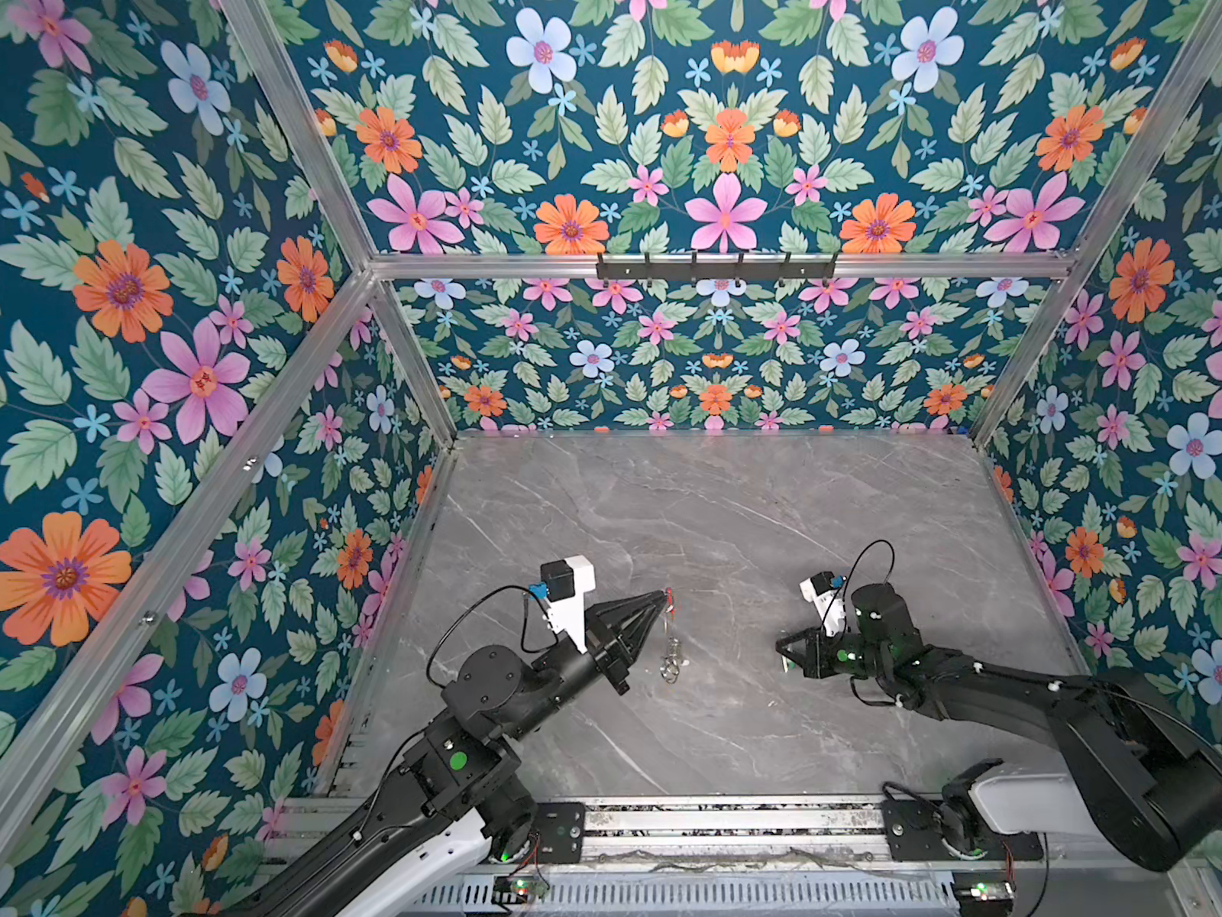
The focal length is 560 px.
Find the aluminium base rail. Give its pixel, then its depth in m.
(643, 857), 0.737 m
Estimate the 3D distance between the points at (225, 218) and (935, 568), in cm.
117.7
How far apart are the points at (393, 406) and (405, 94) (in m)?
0.526
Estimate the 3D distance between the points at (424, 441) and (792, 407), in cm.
79.9
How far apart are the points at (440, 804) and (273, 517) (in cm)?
50.1
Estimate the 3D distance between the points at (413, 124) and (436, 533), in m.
0.676
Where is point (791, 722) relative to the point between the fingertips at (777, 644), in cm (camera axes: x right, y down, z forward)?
1.8, 11.2, -2.4
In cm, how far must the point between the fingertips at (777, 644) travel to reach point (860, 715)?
16.3
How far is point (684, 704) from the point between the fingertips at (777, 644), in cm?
17.2
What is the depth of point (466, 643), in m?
0.934
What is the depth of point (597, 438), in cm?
123.5
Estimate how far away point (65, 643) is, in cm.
51.1
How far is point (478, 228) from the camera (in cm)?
91.6
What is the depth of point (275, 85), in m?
0.737
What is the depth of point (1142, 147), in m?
0.800
